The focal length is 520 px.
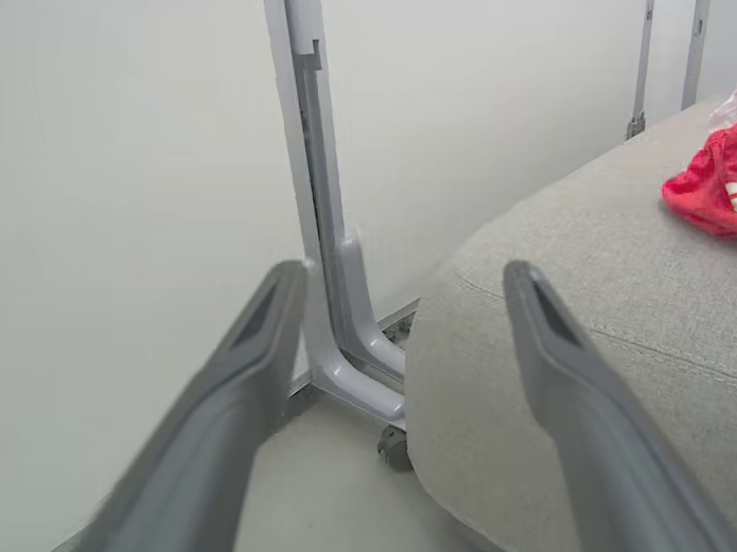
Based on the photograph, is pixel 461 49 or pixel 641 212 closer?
pixel 641 212

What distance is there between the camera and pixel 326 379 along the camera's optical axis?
2.418 feet

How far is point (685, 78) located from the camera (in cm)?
124.0

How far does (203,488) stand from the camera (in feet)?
0.221

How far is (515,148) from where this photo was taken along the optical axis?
3.191ft

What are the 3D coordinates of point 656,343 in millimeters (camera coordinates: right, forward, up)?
(176, 303, -42)

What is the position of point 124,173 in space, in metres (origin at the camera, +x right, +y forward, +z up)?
(-0.223, 0.493, 0.096)

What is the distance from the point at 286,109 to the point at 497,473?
1.446ft

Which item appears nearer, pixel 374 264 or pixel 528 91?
pixel 374 264

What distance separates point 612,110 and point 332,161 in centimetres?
93.5

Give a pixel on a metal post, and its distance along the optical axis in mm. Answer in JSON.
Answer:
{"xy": [318, 191], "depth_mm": 670}

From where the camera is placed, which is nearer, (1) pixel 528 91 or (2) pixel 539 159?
(1) pixel 528 91

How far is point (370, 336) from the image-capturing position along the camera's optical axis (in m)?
0.786

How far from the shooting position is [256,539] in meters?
0.611

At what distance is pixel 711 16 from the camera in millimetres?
1127

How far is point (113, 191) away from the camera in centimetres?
49.1

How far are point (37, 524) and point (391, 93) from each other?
62.7 cm
